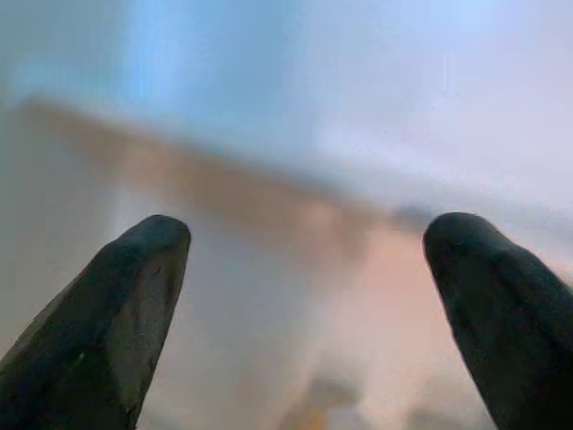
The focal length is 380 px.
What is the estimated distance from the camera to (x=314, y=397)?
229 millimetres

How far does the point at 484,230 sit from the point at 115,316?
77 millimetres

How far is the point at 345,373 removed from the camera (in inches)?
8.46

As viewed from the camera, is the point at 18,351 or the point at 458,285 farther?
the point at 458,285

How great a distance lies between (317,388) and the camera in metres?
0.23

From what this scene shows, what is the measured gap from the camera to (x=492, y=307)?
0.07 meters

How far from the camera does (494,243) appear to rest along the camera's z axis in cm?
7.9

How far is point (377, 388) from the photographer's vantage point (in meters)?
0.20

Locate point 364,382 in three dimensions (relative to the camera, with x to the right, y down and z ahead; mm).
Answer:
(43, 93, 210)

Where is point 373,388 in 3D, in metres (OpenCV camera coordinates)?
(0.048, 0.095, 0.207)

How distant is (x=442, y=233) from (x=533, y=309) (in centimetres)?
3.2

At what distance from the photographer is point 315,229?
194 mm

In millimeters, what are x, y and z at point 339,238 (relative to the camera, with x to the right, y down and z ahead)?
(26, 12, 188)

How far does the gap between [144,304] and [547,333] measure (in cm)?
6.8

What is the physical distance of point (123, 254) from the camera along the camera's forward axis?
7.3cm

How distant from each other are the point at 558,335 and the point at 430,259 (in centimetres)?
4.1

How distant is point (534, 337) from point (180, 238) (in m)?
0.07

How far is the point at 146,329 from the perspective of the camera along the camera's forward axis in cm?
7.2

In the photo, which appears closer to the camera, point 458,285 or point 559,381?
point 559,381
